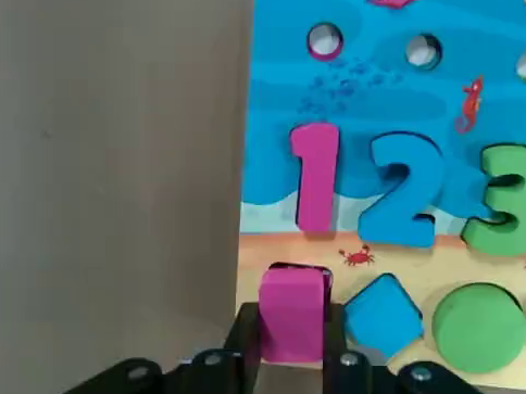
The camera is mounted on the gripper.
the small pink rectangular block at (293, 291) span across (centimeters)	2
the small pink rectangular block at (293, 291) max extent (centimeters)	3
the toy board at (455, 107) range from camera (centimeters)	14
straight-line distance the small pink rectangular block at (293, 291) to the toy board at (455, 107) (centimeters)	8
